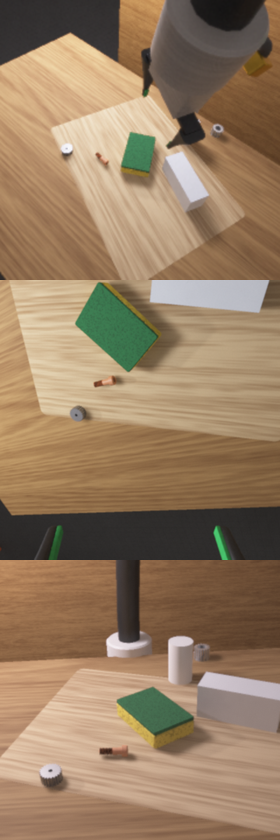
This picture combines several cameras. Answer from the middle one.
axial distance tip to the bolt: 11.4 inches
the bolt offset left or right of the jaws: left by 1.7 inches
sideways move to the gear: left by 3.8 inches
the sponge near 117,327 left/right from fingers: left by 0.8 inches
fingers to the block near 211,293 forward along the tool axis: 8.5 inches
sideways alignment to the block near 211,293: right by 3.3 inches
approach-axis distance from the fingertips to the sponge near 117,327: 10.7 inches
